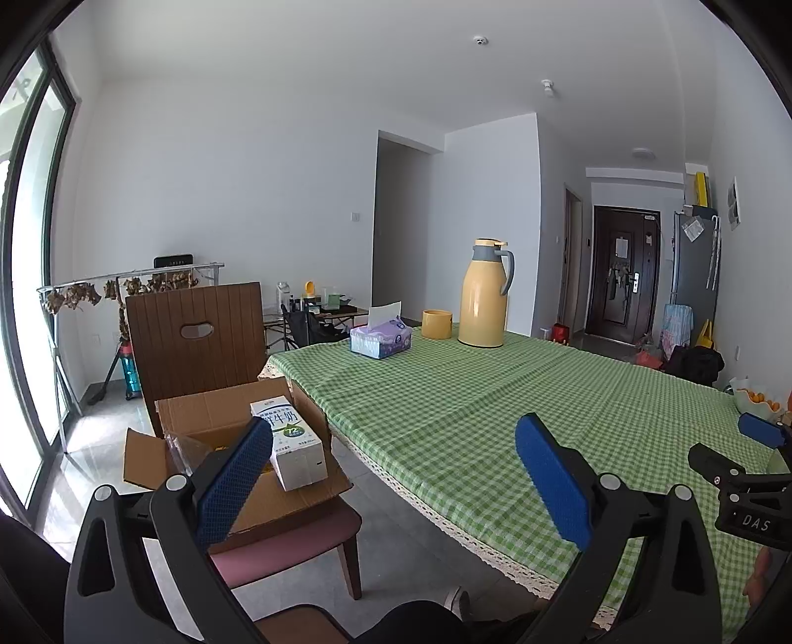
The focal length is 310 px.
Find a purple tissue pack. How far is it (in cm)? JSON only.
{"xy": [389, 338], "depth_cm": 70.2}
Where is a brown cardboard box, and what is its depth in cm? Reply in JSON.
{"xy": [216, 416], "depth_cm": 49.4}
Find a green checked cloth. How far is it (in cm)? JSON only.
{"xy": [433, 412], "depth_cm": 46.6}
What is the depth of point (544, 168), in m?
2.570
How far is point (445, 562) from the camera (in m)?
0.792
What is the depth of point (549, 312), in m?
3.074
